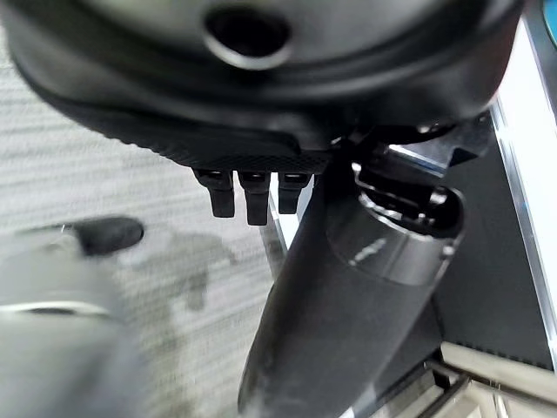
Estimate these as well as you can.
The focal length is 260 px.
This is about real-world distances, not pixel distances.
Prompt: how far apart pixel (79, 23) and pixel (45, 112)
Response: That's roughly 65.6cm.

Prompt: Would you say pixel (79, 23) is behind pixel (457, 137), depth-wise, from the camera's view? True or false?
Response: False.

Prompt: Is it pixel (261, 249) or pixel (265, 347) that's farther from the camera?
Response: Looks like pixel (261, 249).

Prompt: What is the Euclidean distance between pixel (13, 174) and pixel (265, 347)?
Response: 63.7cm

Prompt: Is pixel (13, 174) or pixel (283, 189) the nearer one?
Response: Pixel (283, 189), by the look of it.

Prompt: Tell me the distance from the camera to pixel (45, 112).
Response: 49.9cm, roughly.

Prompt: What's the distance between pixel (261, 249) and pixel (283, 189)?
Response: Roughly 51.6cm in a straight line.

